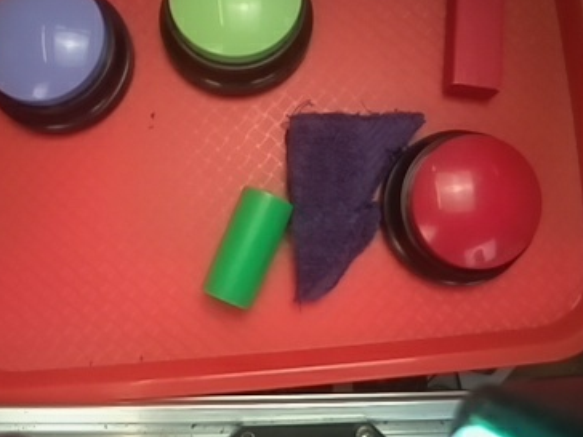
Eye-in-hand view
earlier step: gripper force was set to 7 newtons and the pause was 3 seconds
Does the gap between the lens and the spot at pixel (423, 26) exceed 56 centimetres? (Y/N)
N
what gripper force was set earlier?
7 newtons
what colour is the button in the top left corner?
it's a soft blue, a bit towards purple.
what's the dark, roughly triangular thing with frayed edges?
it's a scrap of cloth.
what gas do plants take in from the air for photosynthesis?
carbon dioxide
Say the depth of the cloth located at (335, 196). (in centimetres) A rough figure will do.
~29 centimetres
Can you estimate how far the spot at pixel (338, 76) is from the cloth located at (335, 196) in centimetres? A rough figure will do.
~7 centimetres
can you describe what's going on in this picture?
a red tray holds three domed buttons in blue, green and red, each on a black base. there's also a green cylinder next to a dark purple piece of cloth, and a red block near the top right. a metal rail runs along the bottom, below the tray's edge.
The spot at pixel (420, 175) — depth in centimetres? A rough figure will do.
~28 centimetres
